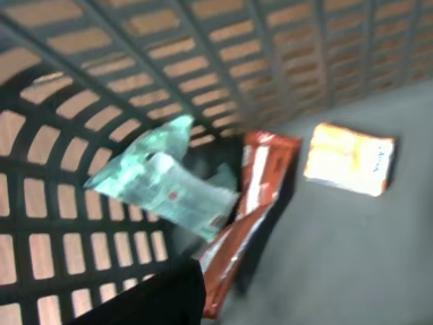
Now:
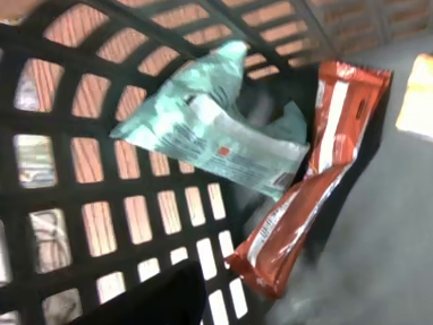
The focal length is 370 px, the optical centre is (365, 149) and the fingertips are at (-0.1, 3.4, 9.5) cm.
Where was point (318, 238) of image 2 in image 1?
[247, 272]
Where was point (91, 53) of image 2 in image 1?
[80, 124]
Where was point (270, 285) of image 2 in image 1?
[207, 309]
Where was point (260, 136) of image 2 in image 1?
[202, 184]
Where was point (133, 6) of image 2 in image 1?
[119, 91]
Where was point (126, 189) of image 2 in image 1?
[92, 228]
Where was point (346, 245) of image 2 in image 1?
[271, 274]
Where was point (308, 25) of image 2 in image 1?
[238, 104]
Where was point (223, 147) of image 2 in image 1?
[173, 193]
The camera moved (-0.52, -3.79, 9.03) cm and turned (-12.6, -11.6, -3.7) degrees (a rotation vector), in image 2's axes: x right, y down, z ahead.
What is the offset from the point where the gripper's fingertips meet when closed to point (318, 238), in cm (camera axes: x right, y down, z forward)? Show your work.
In image 1: (247, 272)
Lens distortion: small
Without the rotation = (247, 272) rotated by (12.6, 11.6, 3.7) degrees = (325, 178)
Shift in y = 178 − 238 = -60 px
Pixels from centre = 178 − 149 = 29 px
Depth = (focal length × move down − pixels from centre × move ahead) / shift = (370 × (-3.79) − 29 × 9.03) / (-60) = (-1402.3 − 261.87) / (-60) = -1664.17 / (-60) = 27.7 cm
Right of the camera = (x − centre x) × depth / focal length = (318 − 365) × 27.7 / 370 = -3.5 cm
Down from the camera = (y − centre y) × depth / focal length = (238 − 149) × 27.7 / 370 = 6.7 cm
Offset = (right, down, depth) − fingertips = (-3.5, 6.7, 27.7) − (-0.1, 3.4, 9.5) = (-3.4, 3.3, 18.2) cm
Between the fingers? no
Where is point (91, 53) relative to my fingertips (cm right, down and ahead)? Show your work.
In image 1: (80, 124)
Lens distortion: small
Without the rotation = (80, 124) rotated by (12.6, 11.6, 3.7) degrees = (180, 33)
Shift in x = 180 − 91 = 89 px
Pixels from centre = 180 − 365 = -185 px
Depth = (focal length × move right − pixels from centre × move ahead) / shift = (370 × (-0.52) − (-185) × 9.03) / 89 = (-192.4 − (-1670.55)) / 89 = 1478.15 / 89 = 16.6 cm
Right of the camera ≈ -12.5 cm
Down from the camera ≈ -4.4 cm
Offset = (right, down, depth) − fingertips = (-12.5, -4.4, 16.6) − (-0.1, 3.4, 9.5) = (-12.4, -7.8, 7.1) cm
Between the fingers? no
